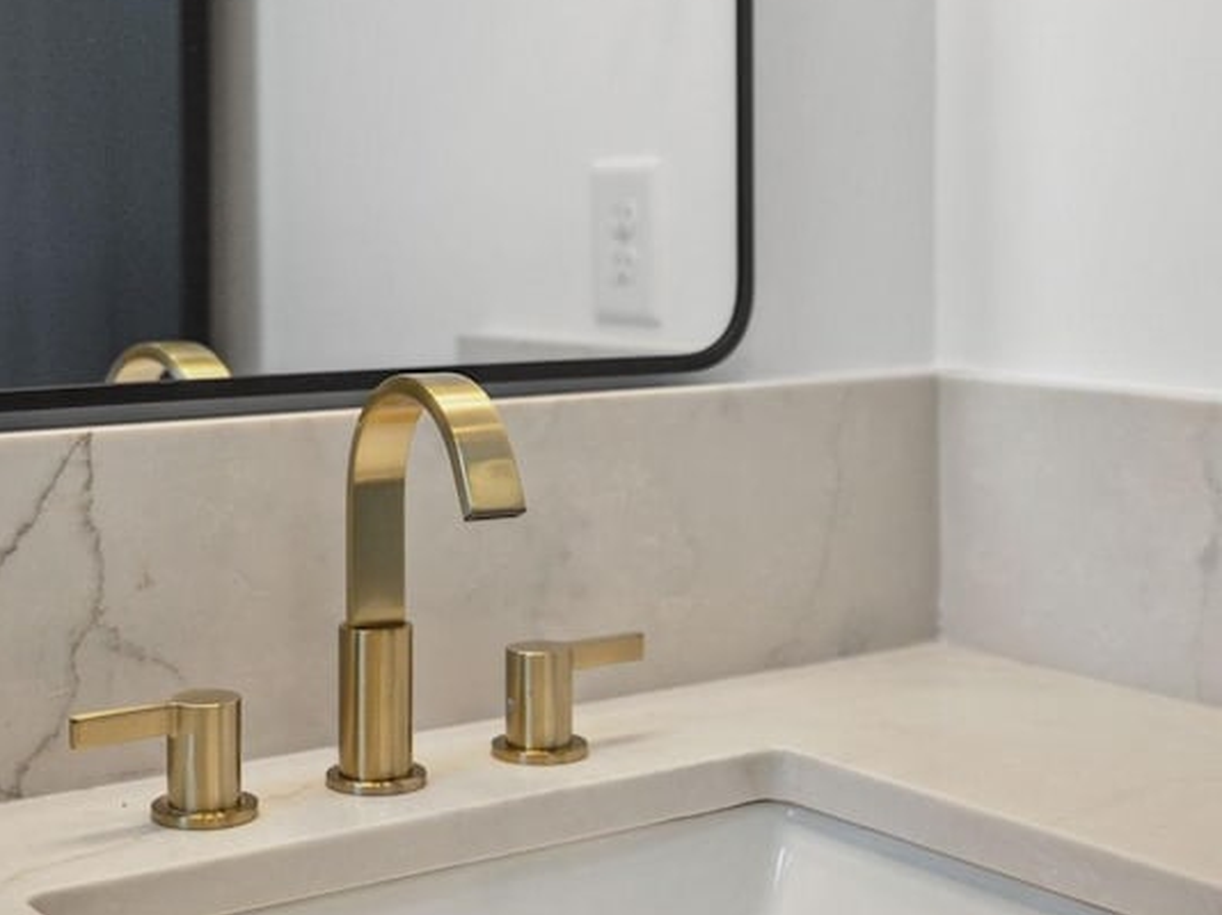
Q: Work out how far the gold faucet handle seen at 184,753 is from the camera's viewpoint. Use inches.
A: around 52.8 in
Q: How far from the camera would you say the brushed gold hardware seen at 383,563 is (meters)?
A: around 1.401 m
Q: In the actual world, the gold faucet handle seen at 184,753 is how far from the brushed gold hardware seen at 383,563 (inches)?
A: around 5.0 in
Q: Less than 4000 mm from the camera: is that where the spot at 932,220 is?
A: yes
